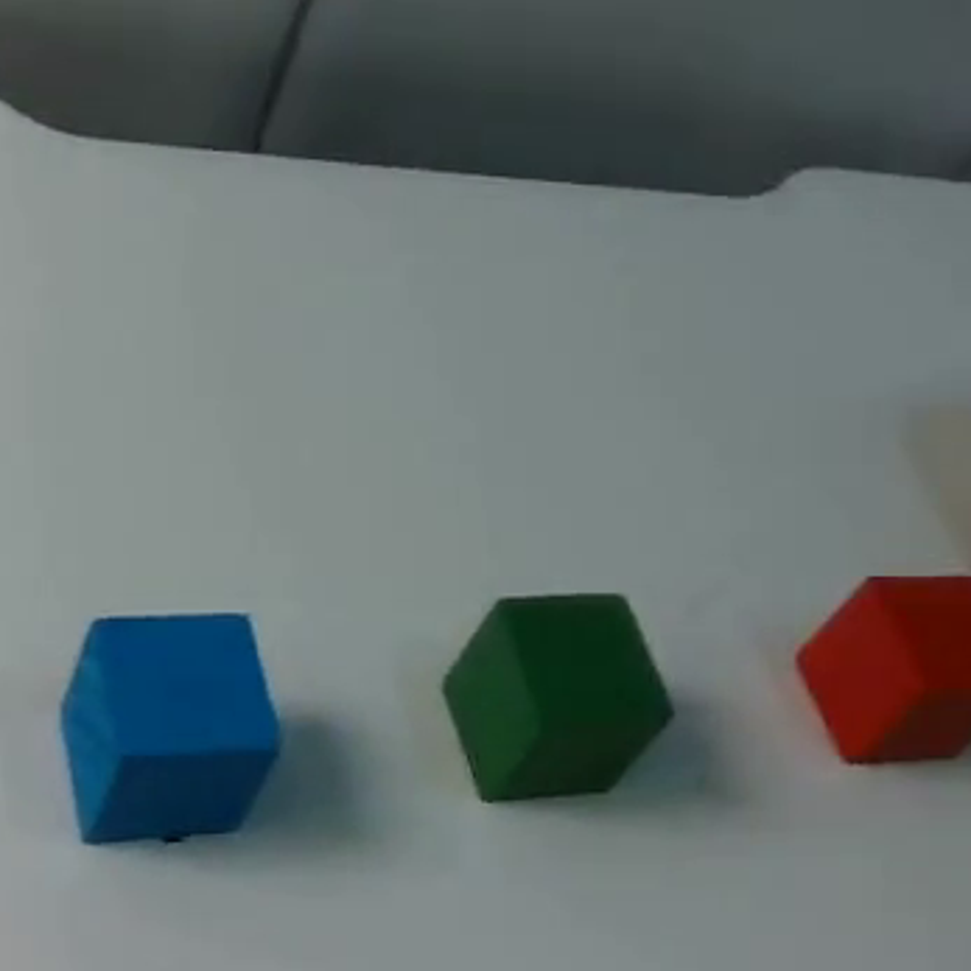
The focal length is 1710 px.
- For the blue cube at <174, 731> to end up at the green cube at <552, 689>, does it shift right or left? Return JSON.
- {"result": "right"}
- Does the green cube at <552, 689> measure narrower than 100 millimetres? Return JSON.
- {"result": true}
- I need the green cube at <552, 689> at the red cube at <913, 667>. Do I move it left or right in the picture? Return JSON.
- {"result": "right"}
